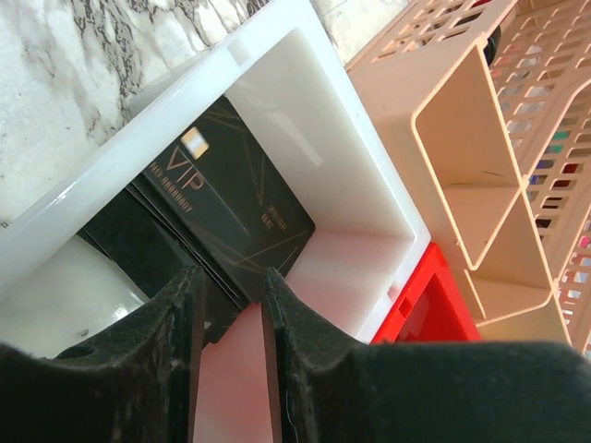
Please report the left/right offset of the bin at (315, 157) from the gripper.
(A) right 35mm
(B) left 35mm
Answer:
(A)
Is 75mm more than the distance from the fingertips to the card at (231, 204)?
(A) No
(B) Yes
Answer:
(B)
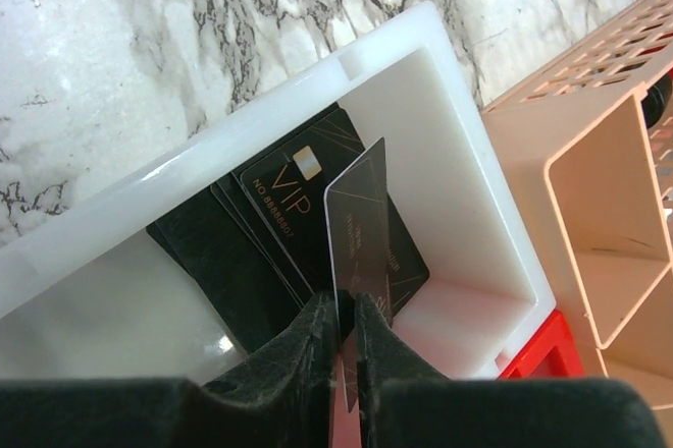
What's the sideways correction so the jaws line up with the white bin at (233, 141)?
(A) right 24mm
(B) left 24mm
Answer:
(B)
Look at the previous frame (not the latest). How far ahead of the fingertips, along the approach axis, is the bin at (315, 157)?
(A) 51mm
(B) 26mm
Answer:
(A)
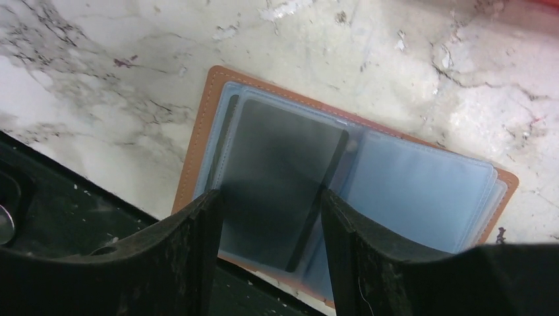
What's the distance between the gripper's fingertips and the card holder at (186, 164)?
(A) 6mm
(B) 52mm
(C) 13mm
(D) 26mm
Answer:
(B)
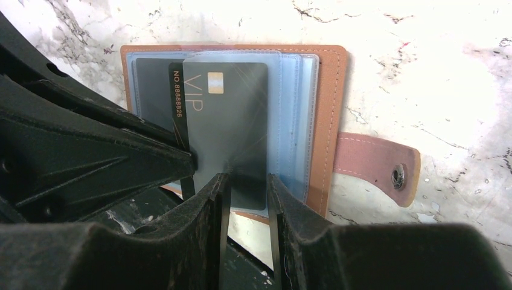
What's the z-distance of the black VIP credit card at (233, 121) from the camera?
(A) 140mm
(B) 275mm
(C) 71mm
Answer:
(A)
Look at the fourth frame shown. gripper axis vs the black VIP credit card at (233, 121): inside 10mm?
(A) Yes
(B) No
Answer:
(B)
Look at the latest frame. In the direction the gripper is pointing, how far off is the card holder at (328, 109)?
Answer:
13mm
